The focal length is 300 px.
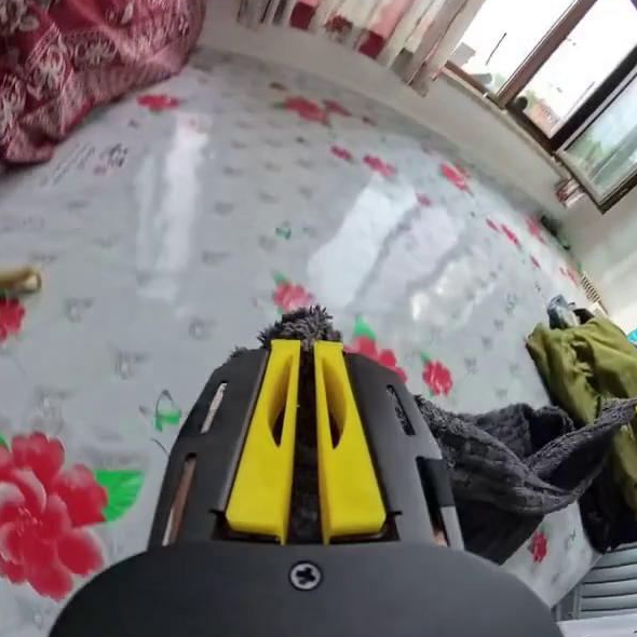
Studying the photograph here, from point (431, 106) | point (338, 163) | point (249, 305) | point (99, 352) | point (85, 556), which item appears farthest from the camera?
point (431, 106)

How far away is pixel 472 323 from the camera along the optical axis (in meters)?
0.700

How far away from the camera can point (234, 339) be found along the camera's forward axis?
44.4 cm

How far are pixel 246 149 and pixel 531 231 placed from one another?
1576mm

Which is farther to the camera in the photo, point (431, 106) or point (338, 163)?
point (431, 106)

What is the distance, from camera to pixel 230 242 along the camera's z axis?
54.0 cm

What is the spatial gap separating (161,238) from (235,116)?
0.577 metres

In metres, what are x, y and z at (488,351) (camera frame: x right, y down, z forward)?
(0.416, 0.075, 0.673)

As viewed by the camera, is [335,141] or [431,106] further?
[431,106]

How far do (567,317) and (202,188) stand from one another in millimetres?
1293

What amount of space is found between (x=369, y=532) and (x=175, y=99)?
110.0cm

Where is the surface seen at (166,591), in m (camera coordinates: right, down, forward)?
(-0.028, 0.049, 0.037)

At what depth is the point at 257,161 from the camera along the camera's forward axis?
2.329 feet

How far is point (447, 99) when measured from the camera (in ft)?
4.059

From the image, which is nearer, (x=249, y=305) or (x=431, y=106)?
(x=249, y=305)

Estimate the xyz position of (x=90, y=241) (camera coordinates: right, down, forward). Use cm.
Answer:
(-38.4, -13.7, 42.0)

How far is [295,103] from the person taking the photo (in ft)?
3.297

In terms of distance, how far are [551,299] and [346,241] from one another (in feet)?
3.300

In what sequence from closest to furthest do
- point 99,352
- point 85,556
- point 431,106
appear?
point 85,556
point 99,352
point 431,106

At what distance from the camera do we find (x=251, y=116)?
0.832 m

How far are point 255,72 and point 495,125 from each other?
1.253m

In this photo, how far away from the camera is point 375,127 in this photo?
116.9 centimetres

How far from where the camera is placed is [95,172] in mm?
496
